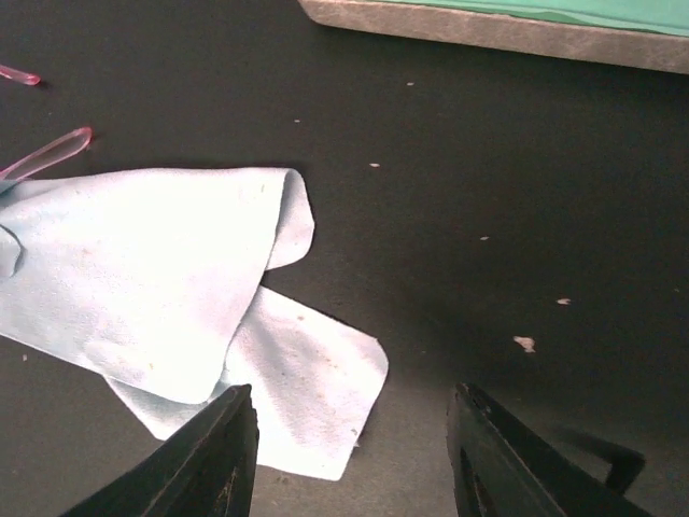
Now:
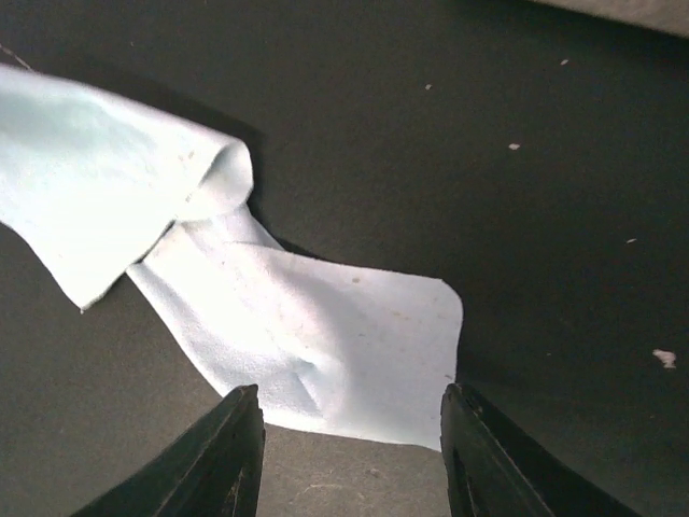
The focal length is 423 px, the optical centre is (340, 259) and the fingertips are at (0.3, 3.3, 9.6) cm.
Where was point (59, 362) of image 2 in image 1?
[8, 410]
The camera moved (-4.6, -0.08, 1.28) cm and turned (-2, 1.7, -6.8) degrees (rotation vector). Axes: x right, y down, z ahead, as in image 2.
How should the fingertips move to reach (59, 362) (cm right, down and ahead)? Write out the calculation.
Match in image 1: (8, 410)
Lens distortion: small
Corrected for the turn = (8, 410) rotated by (2, -1.7, 6.8) degrees = (-24, 356)
Disparity in x = -24 − 59 = -83 px
Pixels from centre = -24 − 340 = -364 px
Depth = (focal length × move right − pixels from centre × move ahead) / disparity = (423 × (-4.6) − (-364) × 1.28) / (-83) = (-1945.8 − (-465.92)) / (-83) = -1479.88 / (-83) = 17.8 cm
Right of the camera ≈ -12.0 cm
Down from the camera ≈ 4.4 cm
Offset = (right, down, depth) − fingertips = (-12.0, 4.4, 17.8) − (0.3, 3.3, 9.6) = (-12.3, 1.1, 8.2) cm
Between the fingers? no
